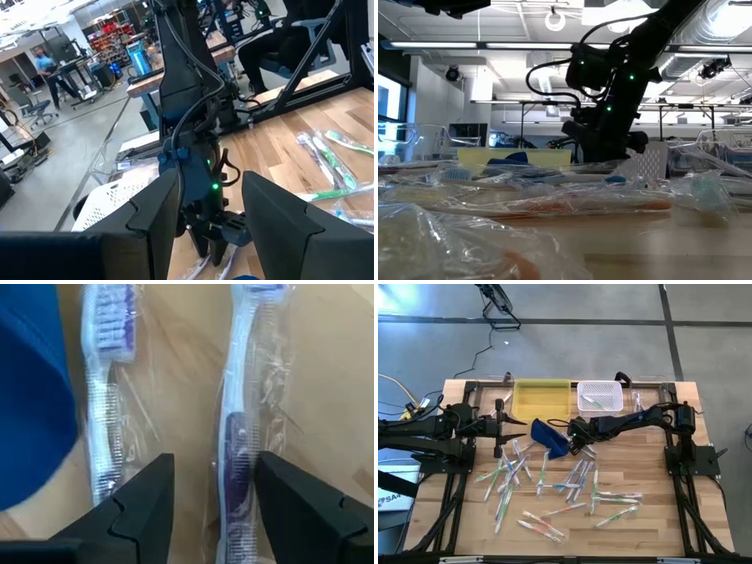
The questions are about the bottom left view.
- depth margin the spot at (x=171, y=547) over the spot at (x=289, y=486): 3 centimeters
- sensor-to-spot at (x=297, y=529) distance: 8 centimeters
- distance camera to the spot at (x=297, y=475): 9 centimeters
